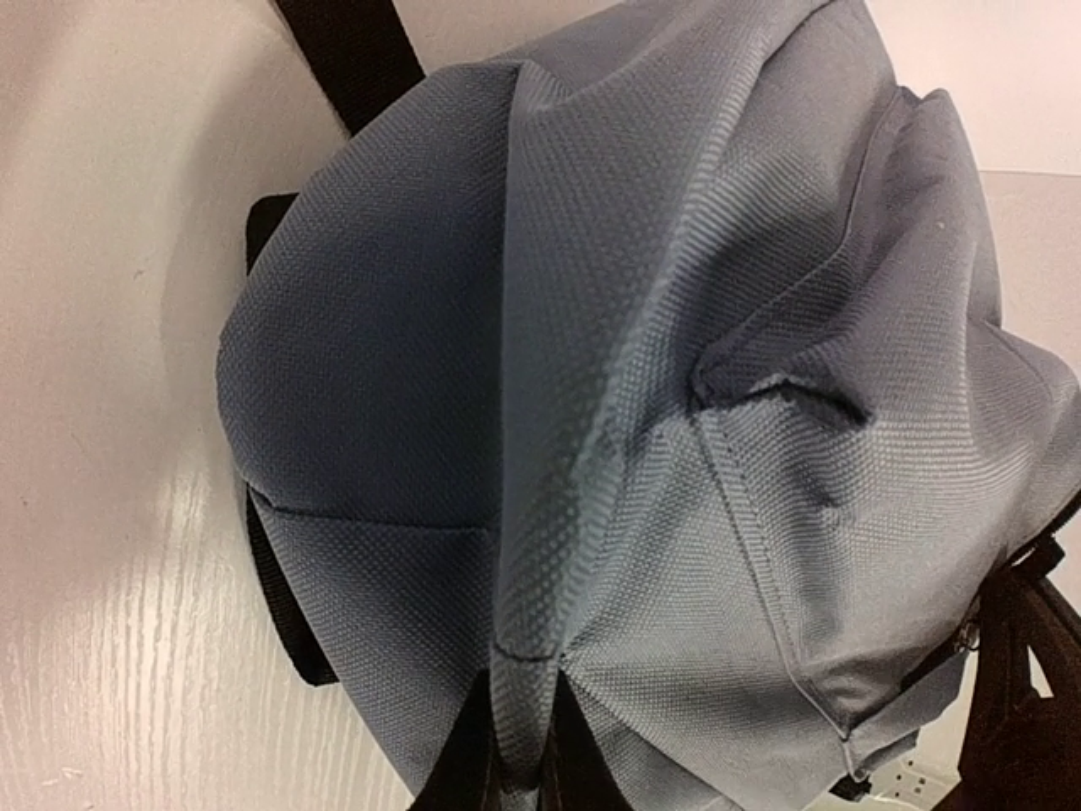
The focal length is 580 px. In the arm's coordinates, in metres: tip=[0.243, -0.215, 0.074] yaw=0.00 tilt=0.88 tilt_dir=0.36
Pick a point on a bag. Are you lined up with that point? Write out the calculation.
Bag: at (553, 446)
Going straight down, the gripper lands at: (311, 554)
Error right in the picture ≈ -0.007 m, after correcting for the viewing angle (in raw pixels, the point is right of the landing spot)
Error up in the picture ≈ 0.047 m
Picture right, in the arm's axes = (cos(yaw), sin(yaw)) = (cos(0.00), sin(0.00)) = (1.000, 0.000)
Picture up, in the arm's axes = (-sin(yaw), cos(yaw)) = (0.000, 1.000)
Move = error right * picture right + error up * picture up = -0.007 * (1.000, 0.000) + 0.047 * (0.000, 1.000) = (-0.007, 0.047) m
Target = tip + move = (0.243, -0.215) + (-0.007, 0.047) = (0.236, -0.168) m
Length of the move = sqrt((-0.007)^2 + 0.047^2) = 0.048 m
Lined up (within 0.02 m)? 0.048 >= 0.02, so no
